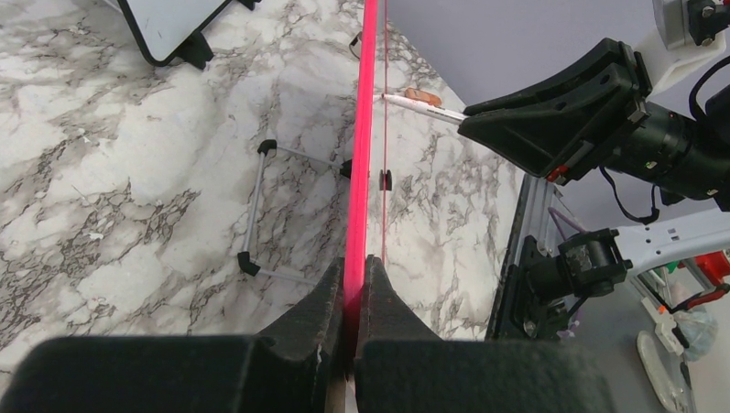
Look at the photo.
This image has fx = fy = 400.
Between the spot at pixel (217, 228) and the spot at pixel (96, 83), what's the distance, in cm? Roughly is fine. Approximately 17 centimeters.
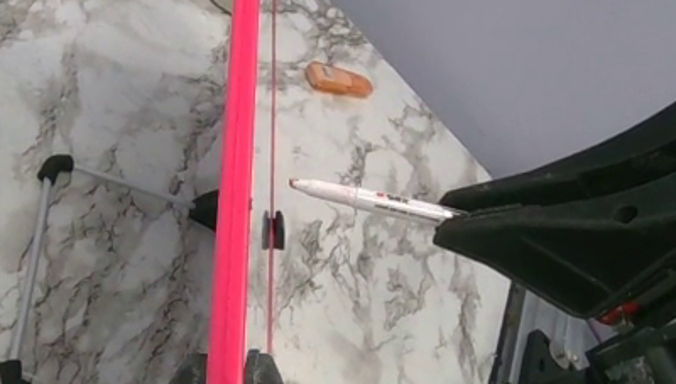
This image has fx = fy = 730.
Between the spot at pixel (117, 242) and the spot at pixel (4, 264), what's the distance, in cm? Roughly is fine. Approximately 8 centimeters.
